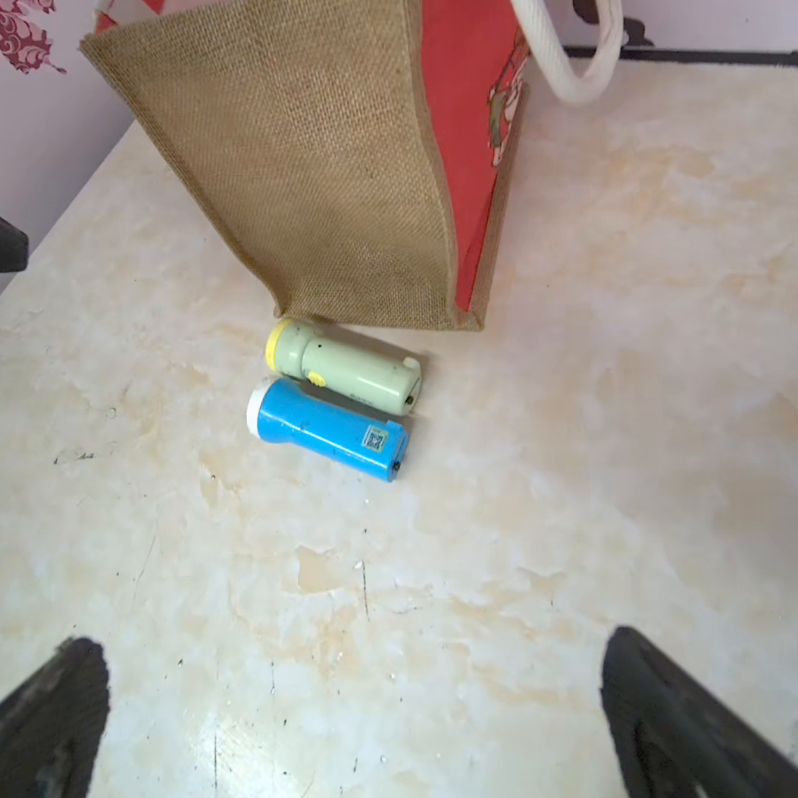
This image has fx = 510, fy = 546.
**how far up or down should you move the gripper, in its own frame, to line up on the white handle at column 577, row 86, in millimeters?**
95 mm up

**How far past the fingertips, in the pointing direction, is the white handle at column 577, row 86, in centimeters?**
About 24.4 cm

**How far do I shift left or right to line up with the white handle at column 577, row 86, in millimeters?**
116 mm right

